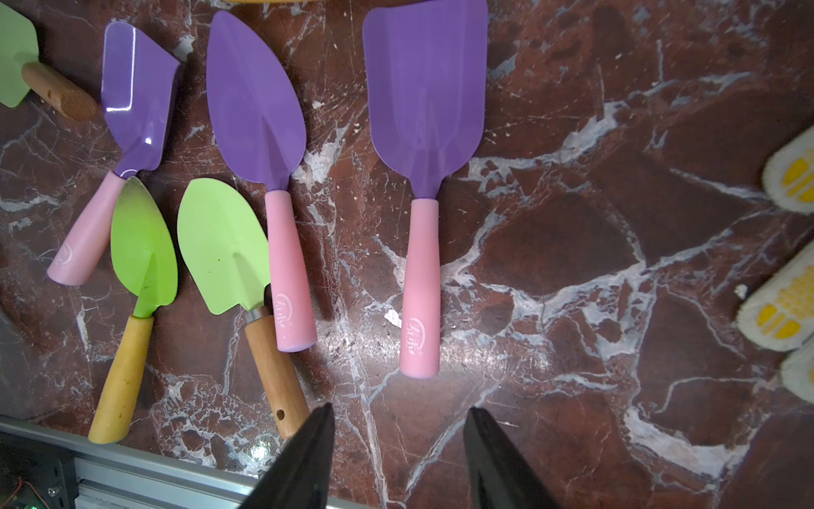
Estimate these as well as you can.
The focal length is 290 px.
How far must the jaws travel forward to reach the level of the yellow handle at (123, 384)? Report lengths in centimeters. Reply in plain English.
Ignoring sideways offset, the yellow handle at (123, 384) is ahead of the fingertips along the tool axis by 10.6 centimeters.
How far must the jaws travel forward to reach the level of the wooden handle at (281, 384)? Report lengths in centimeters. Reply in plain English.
Ignoring sideways offset, the wooden handle at (281, 384) is ahead of the fingertips along the tool axis by 8.0 centimeters.
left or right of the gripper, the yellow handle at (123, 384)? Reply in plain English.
The yellow handle at (123, 384) lies to the gripper's left.
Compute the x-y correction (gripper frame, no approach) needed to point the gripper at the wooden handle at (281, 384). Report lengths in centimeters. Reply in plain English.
The sideways and vertical offset from the gripper's axis to the wooden handle at (281, 384) is 8.4 centimeters to the left and 7.8 centimeters down.
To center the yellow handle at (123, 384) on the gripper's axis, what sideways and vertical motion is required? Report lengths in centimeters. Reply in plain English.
To center the yellow handle at (123, 384) on the tool axis, the gripper moves 23.4 centimeters to the left and 11.1 centimeters down.
